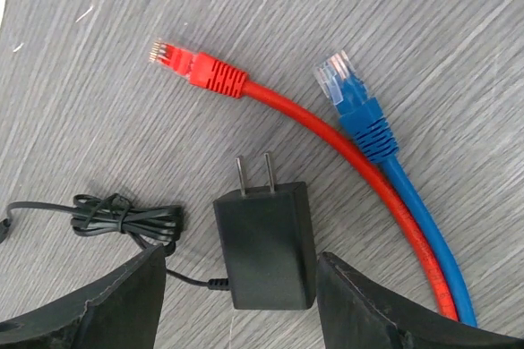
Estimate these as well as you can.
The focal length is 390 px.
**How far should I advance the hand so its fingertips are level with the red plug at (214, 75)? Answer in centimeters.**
I'd say 6.2 cm.

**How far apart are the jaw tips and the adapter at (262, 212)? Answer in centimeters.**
Distance is 2.1 cm.

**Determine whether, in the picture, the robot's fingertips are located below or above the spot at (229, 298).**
The robot's fingertips appear above the spot at (229, 298) in the picture.

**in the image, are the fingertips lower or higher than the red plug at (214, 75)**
In the image, the fingertips appear lower than the red plug at (214, 75).

